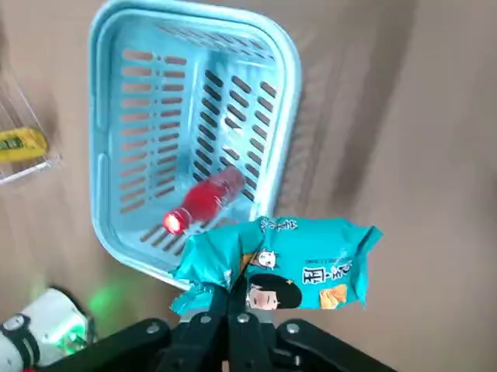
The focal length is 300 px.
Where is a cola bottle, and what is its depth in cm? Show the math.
Pixel: (203, 199)
Endpoints: (190, 189), (217, 215)
Span in pixels = √((217 − 190)² + (215 − 189)²) = 37 px
True span ≈ 5.1 cm
Distance from the camera = focal length × true span / span in pixels = 300 × 5.1 / 37 = 41.4 cm
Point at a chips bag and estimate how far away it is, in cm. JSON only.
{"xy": [281, 268], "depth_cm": 15.0}
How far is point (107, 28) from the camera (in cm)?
30.5
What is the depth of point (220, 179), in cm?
44.9
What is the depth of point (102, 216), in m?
0.393
